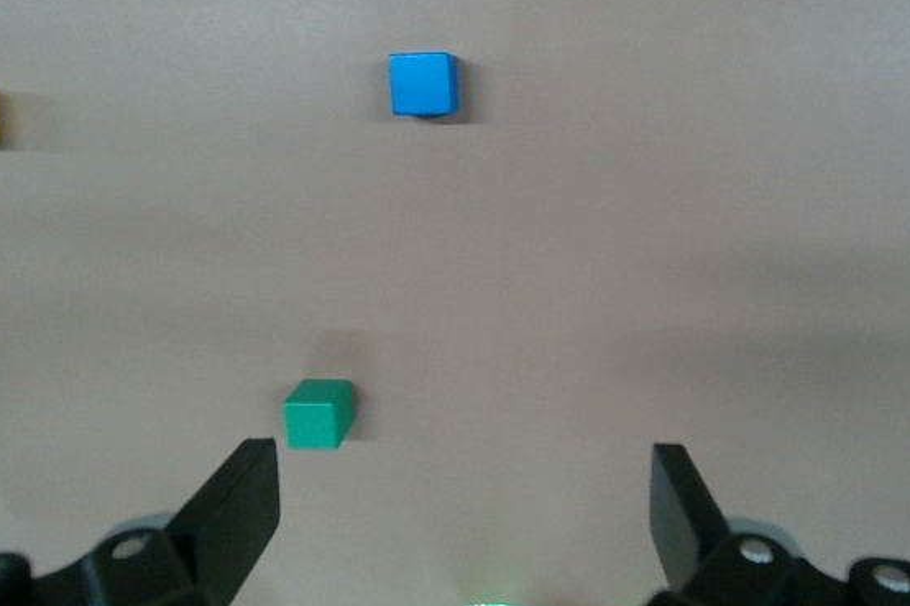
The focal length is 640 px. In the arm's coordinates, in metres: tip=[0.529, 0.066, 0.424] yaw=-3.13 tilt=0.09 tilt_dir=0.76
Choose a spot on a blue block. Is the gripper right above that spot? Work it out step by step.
Blue block: pixel (422, 84)
Spot straight below the gripper: (528, 207)
Offset right in the image ≈ -0.085 m
Offset up in the image ≈ 0.112 m
Image right, in the arm's axes = (cos(yaw), sin(yaw)) = (cos(-3.13), sin(-3.13)) = (-1.000, -0.012)
Image up, in the arm's axes = (-sin(yaw), cos(yaw)) = (0.012, -1.000)
Move = offset right * image right + offset up * image up = -0.085 * (-1.000, -0.012) + 0.112 * (0.012, -1.000) = (0.086, -0.111) m
New position = tip + move = (0.529, 0.066) + (0.086, -0.111) = (0.615, -0.045) m
Length of the move = sqrt(0.086^2 + (-0.111)^2) = 0.140 m
Lined up (within 0.02 m)? 0.140 >= 0.02, so no
